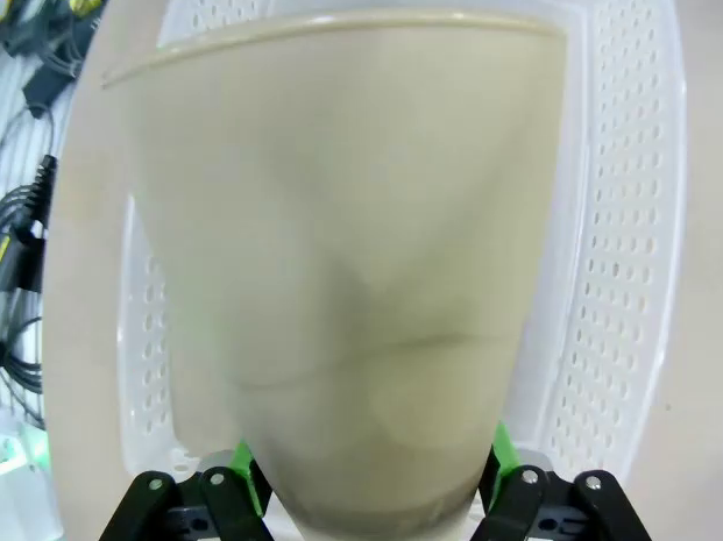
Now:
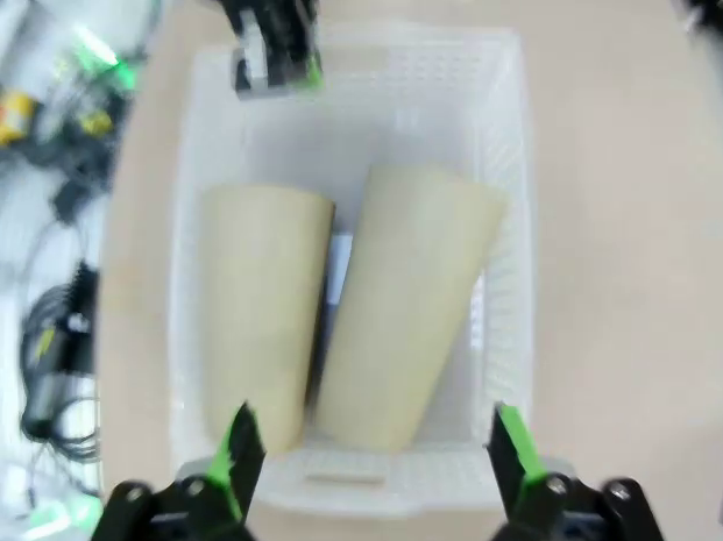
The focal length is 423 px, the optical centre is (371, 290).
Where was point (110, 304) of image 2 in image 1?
[60, 210]
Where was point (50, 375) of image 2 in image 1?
[4, 292]
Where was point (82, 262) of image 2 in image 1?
[48, 158]
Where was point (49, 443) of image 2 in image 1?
[3, 370]
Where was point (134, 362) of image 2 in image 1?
[85, 288]
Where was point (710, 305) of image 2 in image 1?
out of view
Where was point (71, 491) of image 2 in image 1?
[27, 425]
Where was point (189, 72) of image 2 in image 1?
out of view
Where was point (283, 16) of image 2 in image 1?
out of view
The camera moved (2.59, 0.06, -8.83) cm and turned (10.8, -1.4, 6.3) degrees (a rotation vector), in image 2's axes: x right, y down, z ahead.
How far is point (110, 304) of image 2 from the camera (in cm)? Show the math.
In image 1: (60, 210)
Lens distortion: too large to triangulate
Depth by eye ≈ 32.0 cm
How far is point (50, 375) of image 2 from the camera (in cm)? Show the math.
In image 1: (4, 292)
Lens distortion: too large to triangulate
Depth by eye ≈ 42.4 cm
